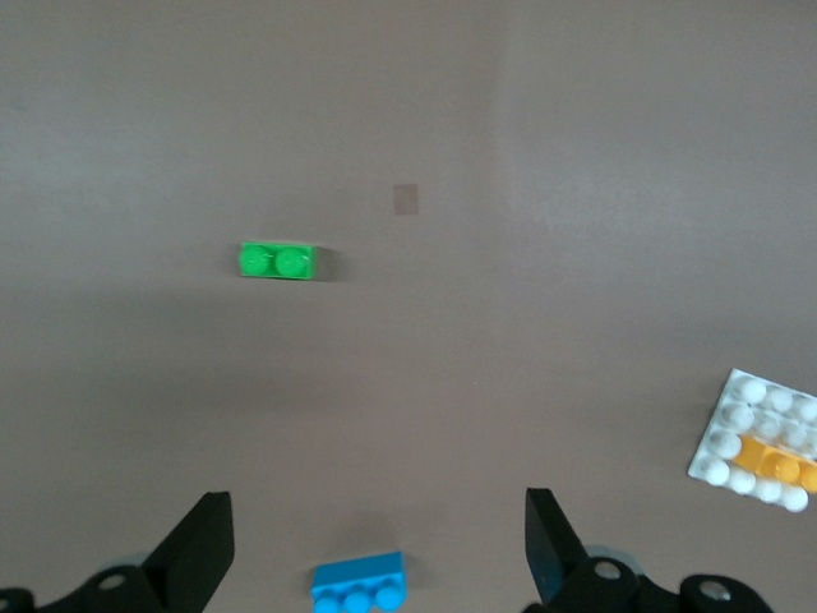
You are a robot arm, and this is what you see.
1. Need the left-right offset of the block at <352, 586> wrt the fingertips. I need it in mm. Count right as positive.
-52
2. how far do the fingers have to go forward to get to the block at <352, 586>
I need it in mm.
324
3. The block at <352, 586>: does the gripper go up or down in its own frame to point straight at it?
down
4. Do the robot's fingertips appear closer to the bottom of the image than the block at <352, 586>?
no
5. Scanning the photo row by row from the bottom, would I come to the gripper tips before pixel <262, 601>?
no
